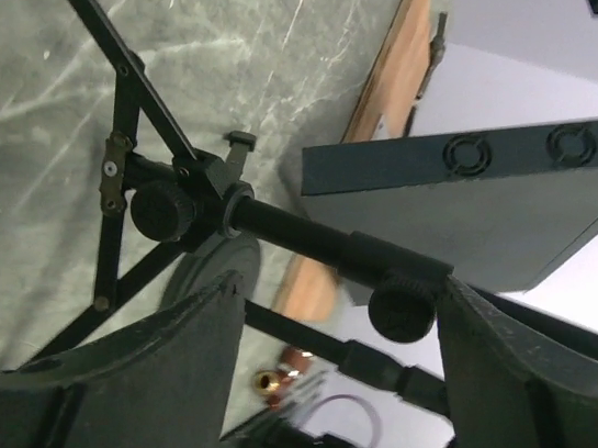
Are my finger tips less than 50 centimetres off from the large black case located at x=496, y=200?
Yes.
